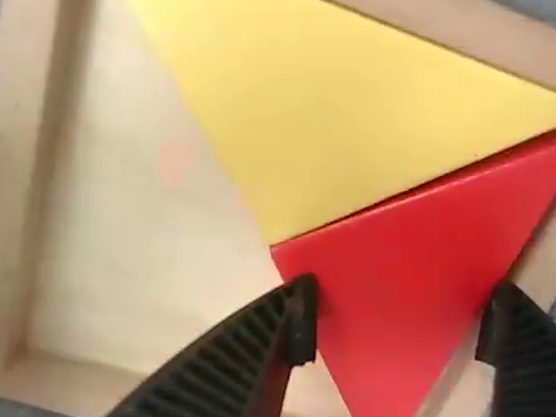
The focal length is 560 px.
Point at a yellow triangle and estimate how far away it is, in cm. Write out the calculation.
Pixel: (330, 110)
Edges: (253, 211), (335, 5)
Size in the image = sqrt((335 - 253)^2 + (211 - 5)^2) = 222 px
Real size ≈ 4.5 cm
Distance from the camera = focal length * real size / size in the image = 560 * 4.5 / 222 = 11.4 cm
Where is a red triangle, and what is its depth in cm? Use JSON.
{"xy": [409, 267], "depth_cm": 12.3}
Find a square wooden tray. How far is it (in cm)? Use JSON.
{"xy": [119, 245], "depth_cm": 12.8}
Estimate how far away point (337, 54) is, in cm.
10.6
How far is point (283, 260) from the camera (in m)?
0.123
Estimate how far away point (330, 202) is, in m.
0.118
